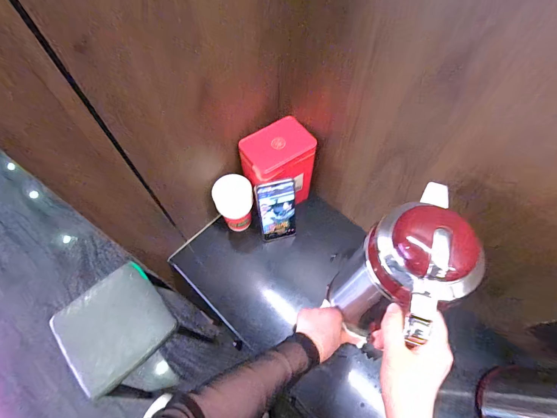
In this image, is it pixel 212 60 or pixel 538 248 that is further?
pixel 538 248

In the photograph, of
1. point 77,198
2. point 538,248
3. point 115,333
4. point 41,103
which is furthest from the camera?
point 115,333

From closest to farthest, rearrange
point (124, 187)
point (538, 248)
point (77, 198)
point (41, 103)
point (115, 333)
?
point (41, 103)
point (77, 198)
point (124, 187)
point (538, 248)
point (115, 333)

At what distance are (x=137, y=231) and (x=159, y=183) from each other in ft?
0.315

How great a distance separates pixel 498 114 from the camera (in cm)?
32.9

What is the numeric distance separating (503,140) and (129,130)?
0.462 metres

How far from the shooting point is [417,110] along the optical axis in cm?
39.4

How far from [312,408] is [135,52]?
0.600 meters

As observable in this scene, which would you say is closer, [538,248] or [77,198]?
[77,198]

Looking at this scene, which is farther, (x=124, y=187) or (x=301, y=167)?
(x=301, y=167)

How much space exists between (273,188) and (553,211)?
402 mm

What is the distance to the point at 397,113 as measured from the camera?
1.368 feet

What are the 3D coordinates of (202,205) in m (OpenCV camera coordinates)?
(-0.163, -0.007, 0.633)

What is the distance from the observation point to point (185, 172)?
0.533 m

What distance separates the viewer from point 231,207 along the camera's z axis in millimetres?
616

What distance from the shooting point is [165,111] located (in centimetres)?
42.1

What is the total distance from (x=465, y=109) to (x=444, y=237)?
0.528ft

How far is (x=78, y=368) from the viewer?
888mm

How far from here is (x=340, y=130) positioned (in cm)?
52.9

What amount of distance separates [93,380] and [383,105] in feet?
3.537

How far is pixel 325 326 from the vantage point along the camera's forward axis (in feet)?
1.609

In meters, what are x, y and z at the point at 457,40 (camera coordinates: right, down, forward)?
(0.192, -0.180, 0.315)

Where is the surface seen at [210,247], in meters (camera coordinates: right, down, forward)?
(-0.174, 0.099, 0.749)
